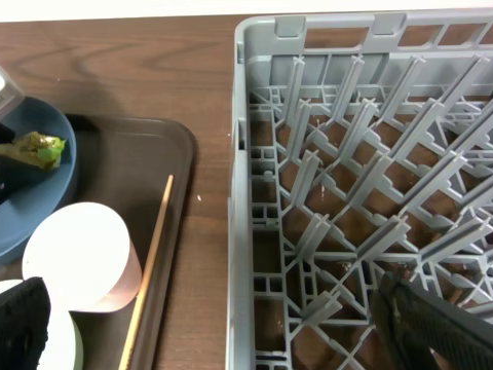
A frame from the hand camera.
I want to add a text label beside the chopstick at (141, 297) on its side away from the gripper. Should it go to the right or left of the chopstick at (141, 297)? left
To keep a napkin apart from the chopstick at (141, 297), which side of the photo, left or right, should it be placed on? right
